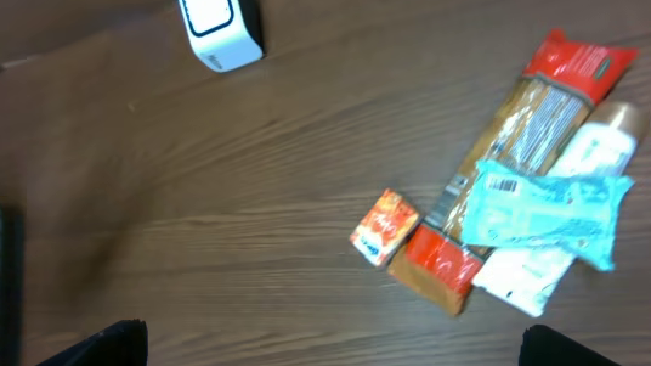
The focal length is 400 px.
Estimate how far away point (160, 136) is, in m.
0.631
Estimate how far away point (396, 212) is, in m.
0.434
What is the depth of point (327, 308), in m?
0.481
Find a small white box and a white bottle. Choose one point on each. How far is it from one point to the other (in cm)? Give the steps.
Small white box: at (220, 10), depth ≈ 52.3 cm
White bottle: at (520, 275), depth ≈ 37.9 cm
Difference in the image plane ≈ 46.5 cm
Depth difference = 52.3 − 37.9 = 14.4 cm
Total distance = √(difference in the image plane² + depth difference²) = √(46.5² + 14.4²) = 48.7 cm
